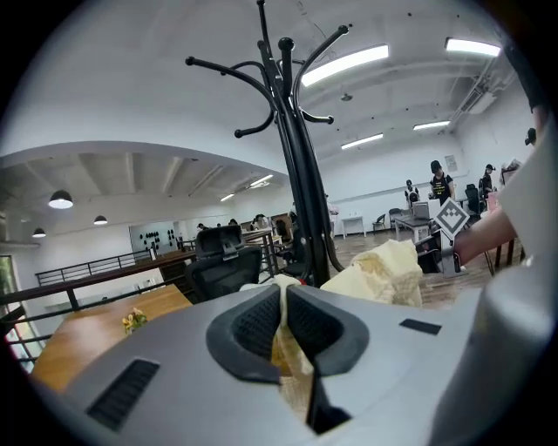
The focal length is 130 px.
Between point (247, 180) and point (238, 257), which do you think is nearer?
point (238, 257)

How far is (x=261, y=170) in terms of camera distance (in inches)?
94.13

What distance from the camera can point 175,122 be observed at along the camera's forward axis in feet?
3.476

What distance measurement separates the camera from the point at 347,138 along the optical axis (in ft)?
11.261

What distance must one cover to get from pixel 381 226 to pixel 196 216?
7378 mm

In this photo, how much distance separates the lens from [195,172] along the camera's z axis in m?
4.169

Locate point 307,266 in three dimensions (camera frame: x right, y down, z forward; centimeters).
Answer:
(4.7, 7.5, 21.5)

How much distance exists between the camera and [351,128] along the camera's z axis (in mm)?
3033

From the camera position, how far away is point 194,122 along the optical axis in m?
1.265

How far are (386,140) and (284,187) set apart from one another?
4296mm

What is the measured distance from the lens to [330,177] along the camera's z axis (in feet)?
15.434

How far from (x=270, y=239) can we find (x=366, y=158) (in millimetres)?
4420

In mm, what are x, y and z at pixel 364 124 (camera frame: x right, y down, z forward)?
(2379, -2795, 2801)

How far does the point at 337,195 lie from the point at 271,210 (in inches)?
114.11

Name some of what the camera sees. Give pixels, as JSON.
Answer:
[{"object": "garment", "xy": [380, 272]}]

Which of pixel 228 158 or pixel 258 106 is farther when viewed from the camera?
pixel 258 106

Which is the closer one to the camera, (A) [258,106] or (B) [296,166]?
(B) [296,166]

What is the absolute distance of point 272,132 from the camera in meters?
2.693
